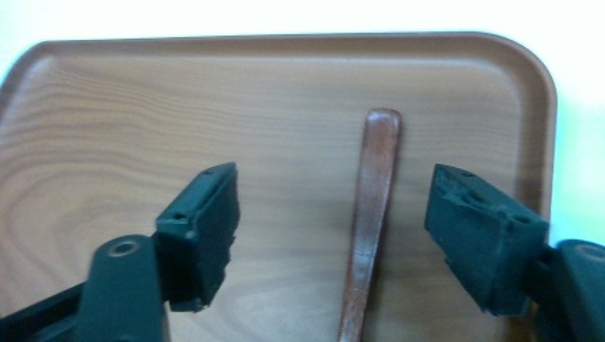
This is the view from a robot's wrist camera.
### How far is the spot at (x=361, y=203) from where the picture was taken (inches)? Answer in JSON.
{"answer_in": 5.4}

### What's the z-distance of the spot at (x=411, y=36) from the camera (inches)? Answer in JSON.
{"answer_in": 5.8}

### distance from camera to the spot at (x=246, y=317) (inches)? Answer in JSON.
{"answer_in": 5.5}

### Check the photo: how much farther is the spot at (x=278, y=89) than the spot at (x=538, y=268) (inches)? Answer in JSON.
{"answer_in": 4.2}

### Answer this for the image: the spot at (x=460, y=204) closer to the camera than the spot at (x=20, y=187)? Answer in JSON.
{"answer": true}

